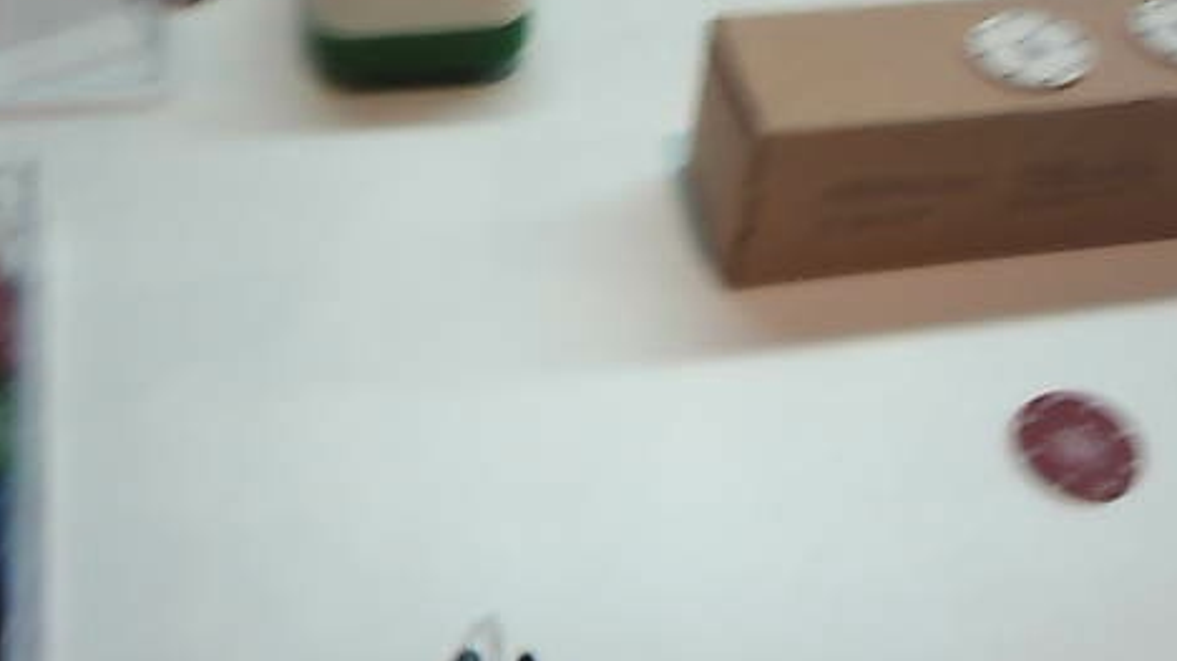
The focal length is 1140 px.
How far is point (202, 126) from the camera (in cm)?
43.5
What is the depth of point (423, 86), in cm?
45.8
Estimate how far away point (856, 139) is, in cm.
35.6
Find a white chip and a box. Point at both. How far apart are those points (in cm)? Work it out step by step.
White chip: at (1029, 51), depth ≈ 37.9 cm
Box: at (858, 147), depth ≈ 35.8 cm
Difference across the image ≈ 7.0 cm
Depth difference = 37.9 − 35.8 = 2.1 cm
Distance = √(difference across the image² + depth difference²) = √(7.0² + 2.1²) = 7.3 cm
